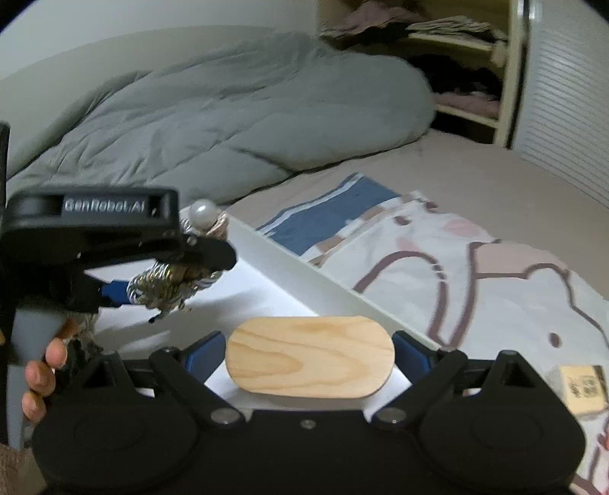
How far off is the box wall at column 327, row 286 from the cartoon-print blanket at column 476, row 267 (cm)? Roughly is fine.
20 centimetres
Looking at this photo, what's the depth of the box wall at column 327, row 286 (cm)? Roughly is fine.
23 centimetres
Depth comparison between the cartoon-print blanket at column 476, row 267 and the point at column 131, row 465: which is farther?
the cartoon-print blanket at column 476, row 267
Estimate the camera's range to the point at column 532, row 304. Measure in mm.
251 millimetres
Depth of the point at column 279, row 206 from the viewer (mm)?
423 millimetres
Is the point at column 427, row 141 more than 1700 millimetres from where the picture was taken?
no
